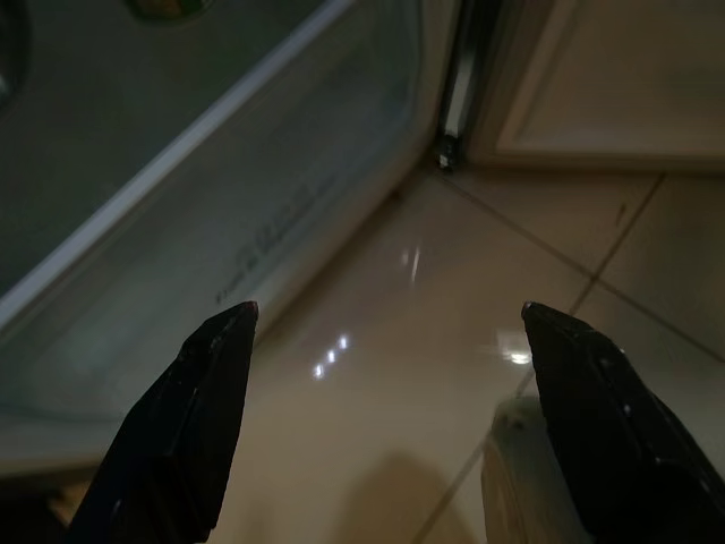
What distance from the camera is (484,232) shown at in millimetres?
544

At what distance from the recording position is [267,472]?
0.456 meters

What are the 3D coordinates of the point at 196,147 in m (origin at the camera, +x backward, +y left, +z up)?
(-0.268, 0.101, 0.075)

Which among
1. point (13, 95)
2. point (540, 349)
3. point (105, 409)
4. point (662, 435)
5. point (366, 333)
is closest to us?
point (662, 435)

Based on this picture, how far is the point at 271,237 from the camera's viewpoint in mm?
405

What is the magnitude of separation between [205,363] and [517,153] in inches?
19.35

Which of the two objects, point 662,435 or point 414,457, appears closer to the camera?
point 662,435

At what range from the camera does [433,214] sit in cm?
55.0

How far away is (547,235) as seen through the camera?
544 mm

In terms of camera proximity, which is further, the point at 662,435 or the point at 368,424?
the point at 368,424

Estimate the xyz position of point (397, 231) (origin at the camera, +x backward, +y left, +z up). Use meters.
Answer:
(-0.543, -0.038, 0.050)

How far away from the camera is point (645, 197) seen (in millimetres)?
556

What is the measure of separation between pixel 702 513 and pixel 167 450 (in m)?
0.078

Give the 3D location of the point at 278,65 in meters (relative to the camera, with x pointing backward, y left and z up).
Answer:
(-0.281, 0.055, 0.131)

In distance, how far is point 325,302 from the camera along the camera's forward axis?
0.516 meters

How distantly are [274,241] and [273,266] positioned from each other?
1.04 inches

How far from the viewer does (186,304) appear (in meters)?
0.369

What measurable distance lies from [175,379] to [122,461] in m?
0.016

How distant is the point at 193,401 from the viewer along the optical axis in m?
0.072

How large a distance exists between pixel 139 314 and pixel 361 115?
0.260 meters

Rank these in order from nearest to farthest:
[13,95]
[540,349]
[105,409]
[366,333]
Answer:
[540,349] < [13,95] < [105,409] < [366,333]

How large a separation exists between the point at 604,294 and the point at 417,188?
25.2cm

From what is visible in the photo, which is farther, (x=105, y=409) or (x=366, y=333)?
(x=366, y=333)
